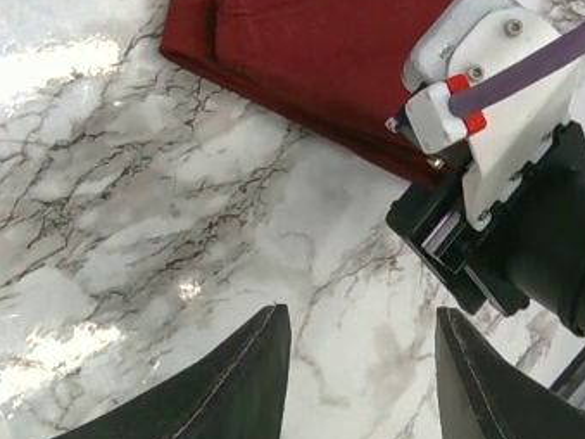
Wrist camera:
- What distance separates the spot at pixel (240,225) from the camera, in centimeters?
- 35.5 centimeters.
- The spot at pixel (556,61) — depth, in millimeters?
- 185 millimeters.
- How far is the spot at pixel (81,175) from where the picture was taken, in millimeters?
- 303 millimeters.
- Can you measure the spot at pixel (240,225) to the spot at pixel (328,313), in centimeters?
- 8.1 centimeters.
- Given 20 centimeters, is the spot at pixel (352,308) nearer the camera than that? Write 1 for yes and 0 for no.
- 0
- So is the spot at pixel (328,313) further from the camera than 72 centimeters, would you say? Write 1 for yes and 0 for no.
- 0
